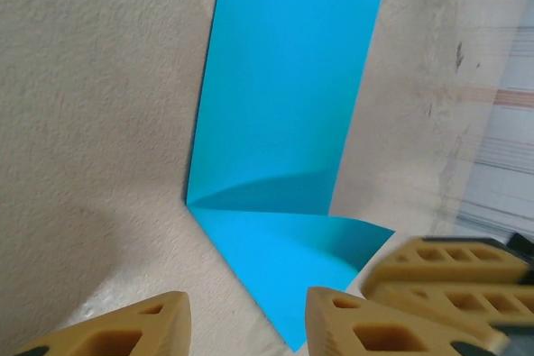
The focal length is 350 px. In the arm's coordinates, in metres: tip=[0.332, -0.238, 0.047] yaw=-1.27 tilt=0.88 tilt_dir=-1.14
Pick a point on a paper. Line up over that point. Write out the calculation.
Paper: at (294, 22)
Going straight down, the gripper lands at: (171, 261)
Error right in the picture ≈ 0.059 m
Error up in the picture ≈ 0.073 m
Picture right, in the arm's axes = (cos(yaw), sin(yaw)) = (cos(-1.27), sin(-1.27)) = (0.296, -0.955)
Picture up, in the arm's axes = (-sin(yaw), cos(yaw)) = (0.955, 0.296)
Move = error right × picture right + error up × picture up = 0.059 × (0.296, -0.955) + 0.073 × (0.955, 0.296) = (0.087, -0.035) m
Target = tip + move = (0.332, -0.238) + (0.087, -0.035) = (0.419, -0.273) m
Distance to move = √(0.087² + (-0.035)²) = 0.094 m
Lined up before the move (within 0.02 m)? 0.094 ≥ 0.02, so no
